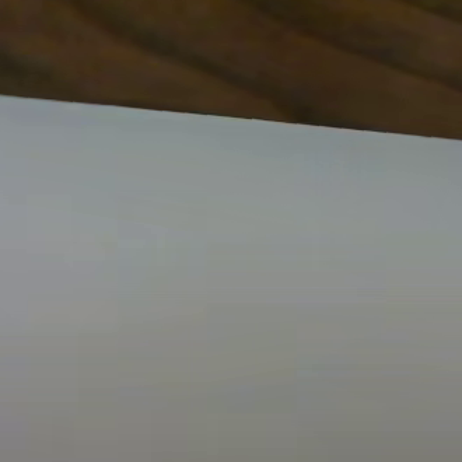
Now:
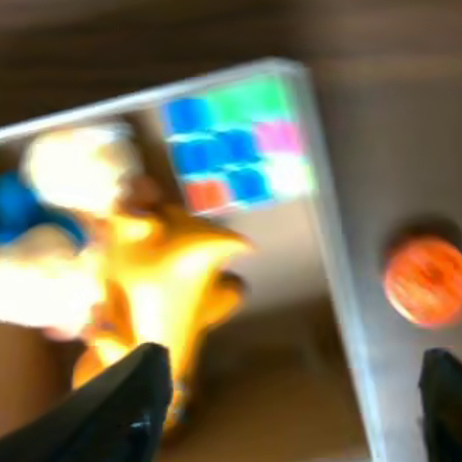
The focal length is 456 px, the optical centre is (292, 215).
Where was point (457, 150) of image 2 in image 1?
out of view
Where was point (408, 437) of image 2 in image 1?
out of view
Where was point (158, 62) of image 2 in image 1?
[424, 6]
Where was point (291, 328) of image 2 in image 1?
out of view
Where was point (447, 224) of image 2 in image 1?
out of view
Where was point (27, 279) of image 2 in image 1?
out of view
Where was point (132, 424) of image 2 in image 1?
on the gripper
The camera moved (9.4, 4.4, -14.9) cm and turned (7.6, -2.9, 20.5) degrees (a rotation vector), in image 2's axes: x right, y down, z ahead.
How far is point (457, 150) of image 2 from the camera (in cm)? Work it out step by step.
Match in image 1: out of view, so can't triangulate
Estimated depth ≈ 27.6 cm
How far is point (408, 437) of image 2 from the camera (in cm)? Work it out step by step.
Match in image 1: out of view, so can't triangulate
Estimated depth ≈ 33.0 cm
